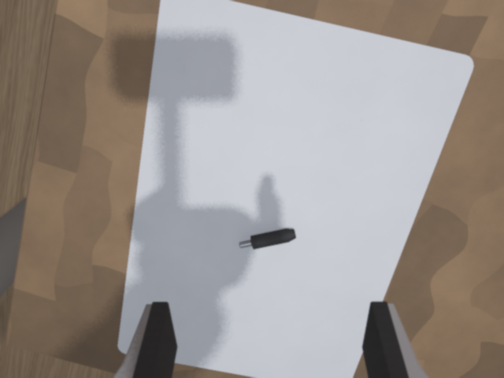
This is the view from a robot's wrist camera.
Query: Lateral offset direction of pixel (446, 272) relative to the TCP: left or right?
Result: right
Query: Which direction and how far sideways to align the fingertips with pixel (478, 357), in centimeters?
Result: 20.7 to the right
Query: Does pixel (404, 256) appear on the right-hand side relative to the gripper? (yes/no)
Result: Yes.
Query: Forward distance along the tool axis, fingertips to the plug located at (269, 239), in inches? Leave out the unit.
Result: 7.3
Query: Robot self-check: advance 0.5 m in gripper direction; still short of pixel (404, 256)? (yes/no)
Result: No.
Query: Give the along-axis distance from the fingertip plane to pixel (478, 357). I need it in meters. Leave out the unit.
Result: 0.168
